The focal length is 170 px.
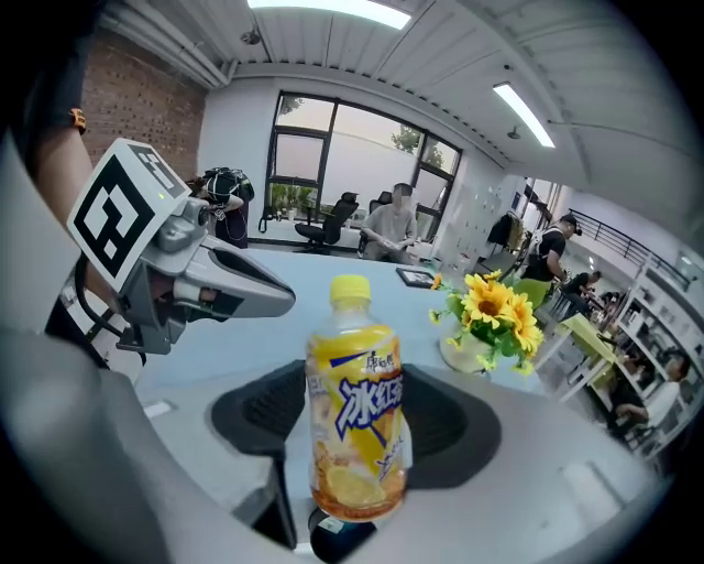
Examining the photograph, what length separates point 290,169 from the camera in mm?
2426

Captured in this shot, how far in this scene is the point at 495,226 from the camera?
306.2 centimetres

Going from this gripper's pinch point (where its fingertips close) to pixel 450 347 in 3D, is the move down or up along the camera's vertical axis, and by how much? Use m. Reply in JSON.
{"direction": "down", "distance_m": 0.071}

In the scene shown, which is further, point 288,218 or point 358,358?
point 288,218

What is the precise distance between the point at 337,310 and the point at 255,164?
3184 millimetres

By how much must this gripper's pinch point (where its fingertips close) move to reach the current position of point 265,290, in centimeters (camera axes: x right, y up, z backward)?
(-7.0, 4.5, -2.8)

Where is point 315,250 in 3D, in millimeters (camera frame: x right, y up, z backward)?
(-606, 479, -2543)

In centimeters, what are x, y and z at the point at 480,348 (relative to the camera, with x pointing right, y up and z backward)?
(20.8, -11.1, -22.3)

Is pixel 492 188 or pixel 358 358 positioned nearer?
pixel 358 358

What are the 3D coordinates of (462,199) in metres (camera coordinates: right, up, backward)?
(2.138, 1.595, -2.725)

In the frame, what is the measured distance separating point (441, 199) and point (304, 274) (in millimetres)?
3811

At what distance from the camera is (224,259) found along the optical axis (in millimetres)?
138

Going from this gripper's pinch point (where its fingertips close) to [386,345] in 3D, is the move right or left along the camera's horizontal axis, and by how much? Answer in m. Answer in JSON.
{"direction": "right", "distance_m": 0.024}

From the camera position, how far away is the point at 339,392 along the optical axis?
7.1cm

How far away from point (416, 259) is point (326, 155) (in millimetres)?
2490

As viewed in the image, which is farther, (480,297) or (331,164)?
(331,164)

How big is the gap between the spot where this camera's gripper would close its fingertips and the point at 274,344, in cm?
19.3

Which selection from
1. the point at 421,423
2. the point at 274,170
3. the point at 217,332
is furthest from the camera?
the point at 274,170

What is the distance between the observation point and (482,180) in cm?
268.6

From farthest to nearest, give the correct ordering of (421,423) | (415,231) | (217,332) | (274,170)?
(274,170) → (415,231) → (217,332) → (421,423)

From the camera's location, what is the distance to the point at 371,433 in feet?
0.222

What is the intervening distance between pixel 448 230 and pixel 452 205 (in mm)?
546

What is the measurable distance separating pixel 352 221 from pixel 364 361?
10.471 feet

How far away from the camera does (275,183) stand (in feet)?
8.102

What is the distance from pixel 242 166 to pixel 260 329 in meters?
3.109

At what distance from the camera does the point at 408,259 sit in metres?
1.717

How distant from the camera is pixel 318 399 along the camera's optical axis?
7.6 centimetres
